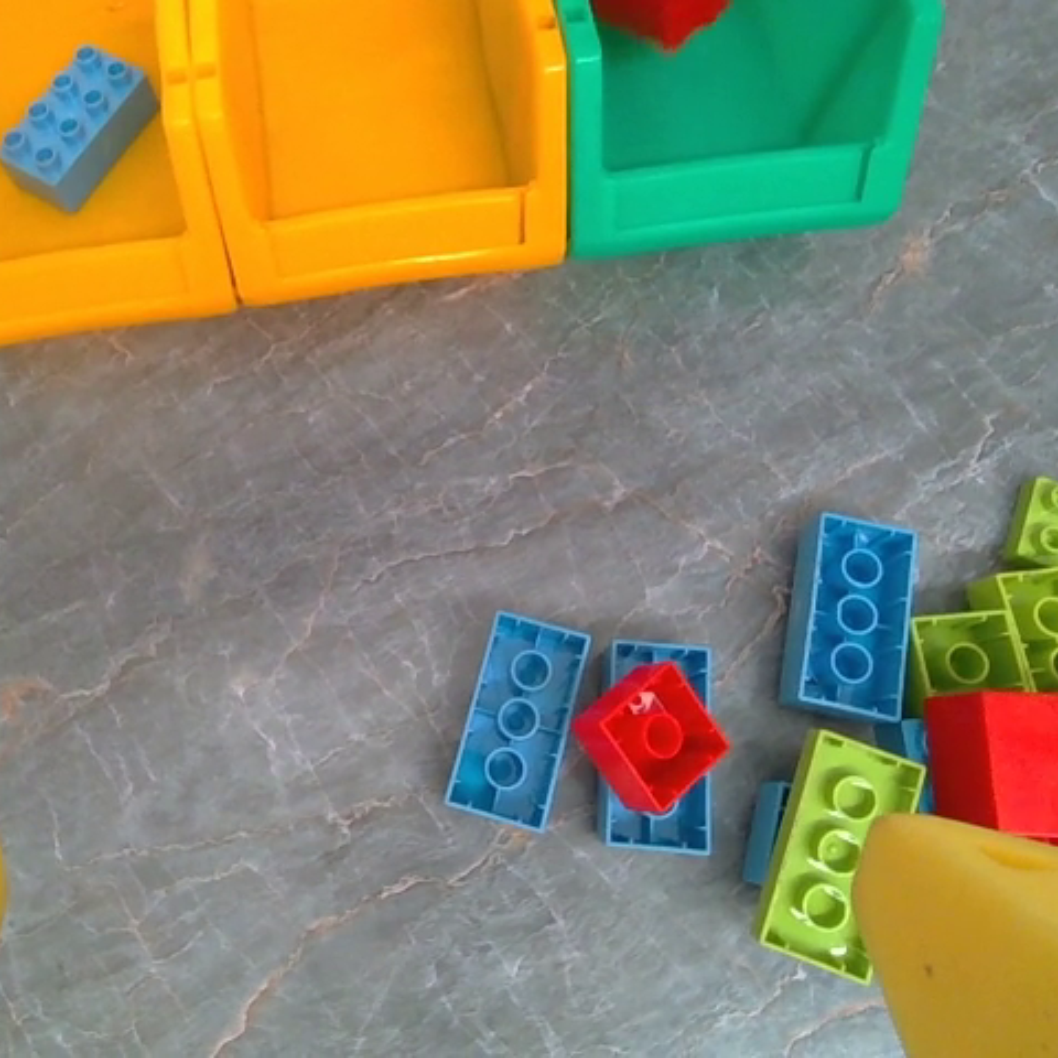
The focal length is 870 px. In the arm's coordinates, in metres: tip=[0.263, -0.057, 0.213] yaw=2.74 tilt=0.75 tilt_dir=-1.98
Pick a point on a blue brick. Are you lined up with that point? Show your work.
Blue brick: at (530, 673)
Going straight down, the gripper lands at: (435, 818)
Offset right in the picture ≈ 0.033 m
Offset up in the picture ≈ 0.045 m
Picture right, in the arm's axes = (cos(yaw), sin(yaw)) = (cos(2.74), sin(2.74)) = (-0.920, 0.391)
Picture up, in the arm's axes = (-sin(yaw), cos(yaw)) = (-0.391, -0.920)
Move = offset right · picture right + offset up · picture up = 0.033 · (-0.920, 0.391) + 0.045 · (-0.391, -0.920) = (-0.048, -0.028) m
Goal = tip + move = (0.263, -0.057) + (-0.048, -0.028) = (0.215, -0.085) m
Length of the move = √((-0.048)² + (-0.028)²) = 0.056 m
Lined up (within 0.02 m)? 0.056 ≥ 0.02, so no
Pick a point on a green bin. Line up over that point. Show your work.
Green bin: at (774, 126)
Going straight down, the gripper lands at: (435, 818)
Offset right in the picture ≈ 0.145 m
Offset up in the picture ≈ 0.269 m
Picture right, in the arm's axes = (cos(yaw), sin(yaw)) = (cos(2.74), sin(2.74)) = (-0.920, 0.391)
Picture up, in the arm's axes = (-sin(yaw), cos(yaw)) = (-0.391, -0.920)
Move = offset right · picture right + offset up · picture up = 0.145 · (-0.920, 0.391) + 0.269 · (-0.391, -0.920) = (-0.239, -0.191) m
Goal = tip + move = (0.263, -0.057) + (-0.239, -0.191) = (0.024, -0.248) m
Length of the move = √((-0.239)² + (-0.191)²) = 0.306 m
Lined up before moving (within 0.02 m)? 0.306 ≥ 0.02, so no
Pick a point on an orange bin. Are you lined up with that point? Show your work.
Orange bin: at (384, 137)
Going straight down, the gripper lands at: (435, 818)
Offset right in the picture ≈ -0.016 m
Offset up in the picture ≈ 0.271 m
Picture right, in the arm's axes = (cos(yaw), sin(yaw)) = (cos(2.74), sin(2.74)) = (-0.920, 0.391)
Picture up, in the arm's axes = (-sin(yaw), cos(yaw)) = (-0.391, -0.920)
Move = offset right · picture right + offset up · picture up = -0.016 · (-0.920, 0.391) + 0.271 · (-0.391, -0.920) = (-0.091, -0.256) m
Goal = tip + move = (0.263, -0.057) + (-0.091, -0.256) = (0.172, -0.313) m
Length of the move = √((-0.091)² + (-0.256)²) = 0.272 m
Lined up (within 0.02 m)? 0.272 ≥ 0.02, so no
